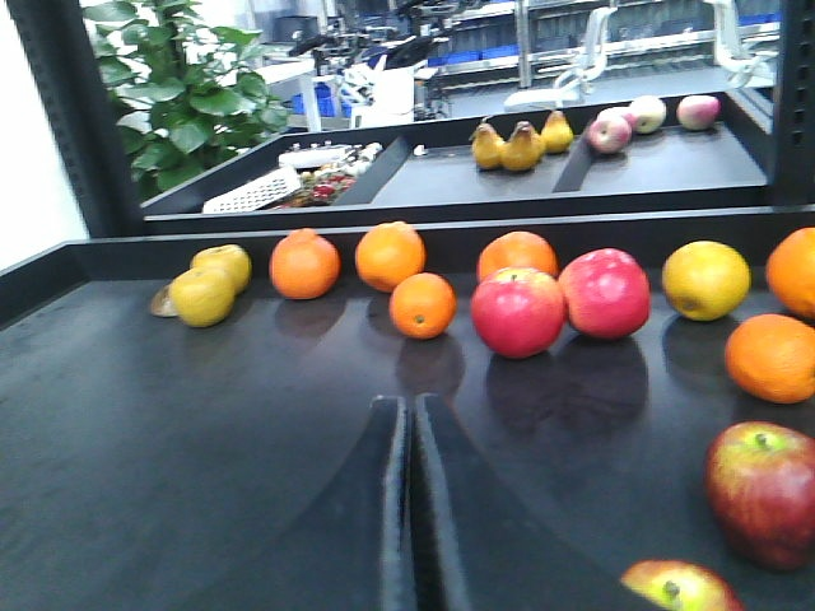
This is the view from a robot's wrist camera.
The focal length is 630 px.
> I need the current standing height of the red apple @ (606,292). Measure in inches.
3.5
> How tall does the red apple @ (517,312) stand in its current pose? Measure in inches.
3.3
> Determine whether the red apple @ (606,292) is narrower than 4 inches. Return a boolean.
true
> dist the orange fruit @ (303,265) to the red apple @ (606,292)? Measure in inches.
16.0
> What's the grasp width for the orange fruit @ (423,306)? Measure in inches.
2.9
